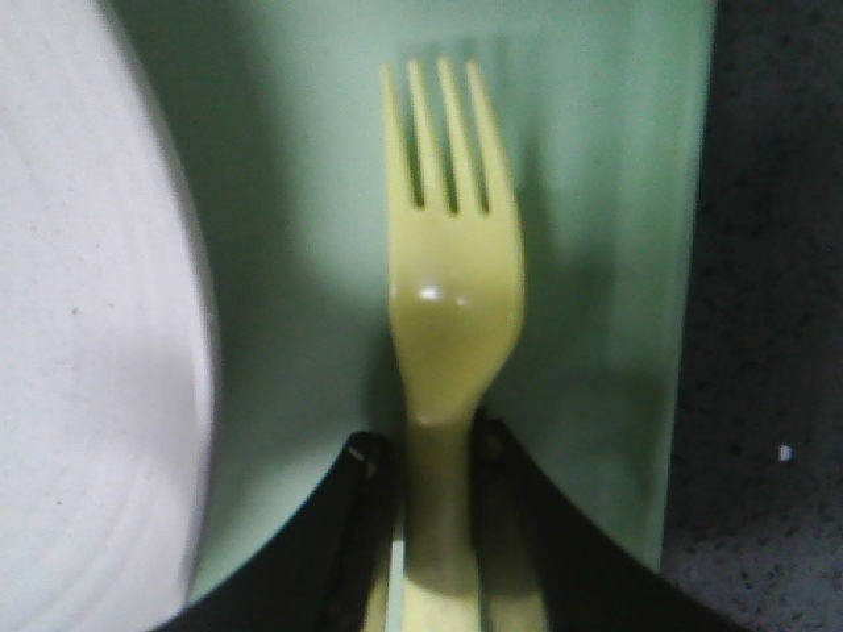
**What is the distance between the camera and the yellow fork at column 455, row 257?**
The picture puts the yellow fork at column 455, row 257 at a depth of 10.9 centimetres.

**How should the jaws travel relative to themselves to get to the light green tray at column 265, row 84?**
To land the fingertips on the light green tray at column 265, row 84, translate the gripper 2.9 centimetres left, 6.6 centimetres up and 1.9 centimetres forward.

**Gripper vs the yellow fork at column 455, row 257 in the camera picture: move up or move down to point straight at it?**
Aiming the end effector at the yellow fork at column 455, row 257 requires, in the camera image, a move up.

